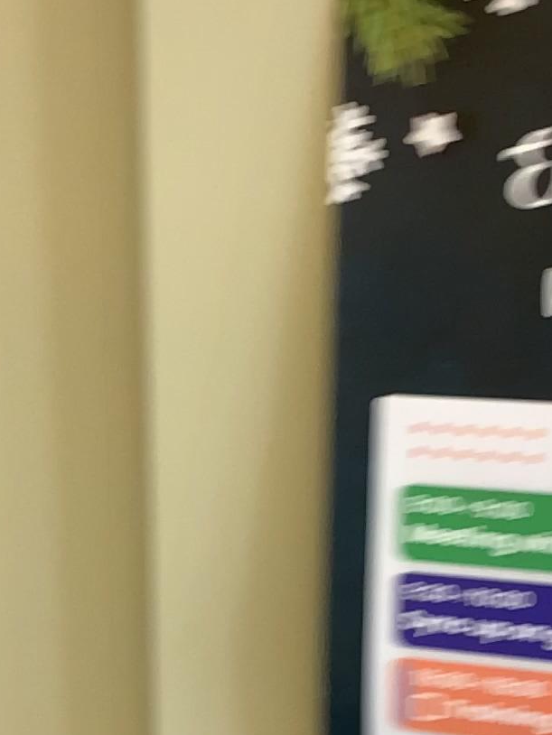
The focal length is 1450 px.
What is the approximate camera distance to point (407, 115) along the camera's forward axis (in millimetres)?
441

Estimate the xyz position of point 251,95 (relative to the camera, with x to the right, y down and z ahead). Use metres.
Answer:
(-0.01, -0.08, 0.46)

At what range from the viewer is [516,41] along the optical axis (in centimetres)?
43

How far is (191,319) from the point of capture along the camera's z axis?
483 mm

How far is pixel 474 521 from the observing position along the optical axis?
1.48 ft

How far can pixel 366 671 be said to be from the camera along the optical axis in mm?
470

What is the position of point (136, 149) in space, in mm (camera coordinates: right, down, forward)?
(-46, -71, 482)

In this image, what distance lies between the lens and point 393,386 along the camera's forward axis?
46cm

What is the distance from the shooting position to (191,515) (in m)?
0.49

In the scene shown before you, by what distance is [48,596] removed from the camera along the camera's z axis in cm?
51

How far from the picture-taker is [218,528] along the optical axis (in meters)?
0.50
